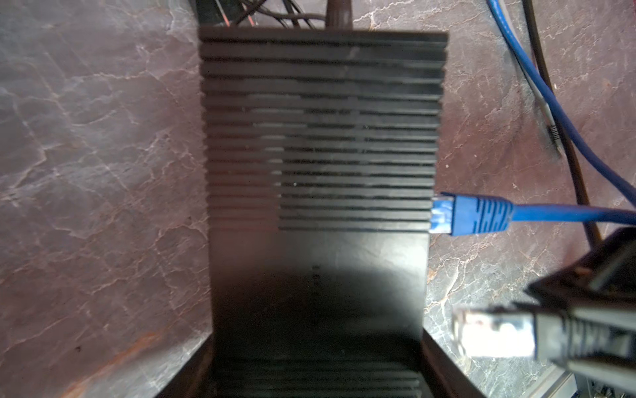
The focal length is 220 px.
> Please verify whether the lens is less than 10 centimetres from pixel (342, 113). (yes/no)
yes
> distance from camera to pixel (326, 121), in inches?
2.5 inches
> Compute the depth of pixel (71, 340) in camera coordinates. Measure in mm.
104 millimetres
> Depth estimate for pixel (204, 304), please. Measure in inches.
4.9 inches
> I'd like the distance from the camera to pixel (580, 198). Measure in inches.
10.5 inches
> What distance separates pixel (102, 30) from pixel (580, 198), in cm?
45.8 centimetres
